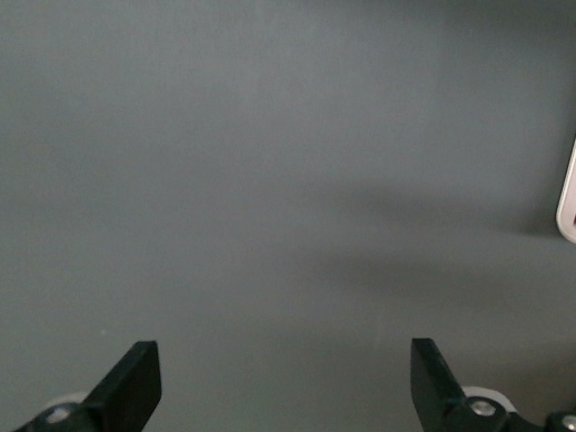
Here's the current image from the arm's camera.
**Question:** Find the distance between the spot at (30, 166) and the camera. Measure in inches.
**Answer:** 22.5 inches.

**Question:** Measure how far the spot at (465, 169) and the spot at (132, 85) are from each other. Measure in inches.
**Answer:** 16.3 inches.

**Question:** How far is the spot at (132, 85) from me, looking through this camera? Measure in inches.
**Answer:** 20.8 inches.

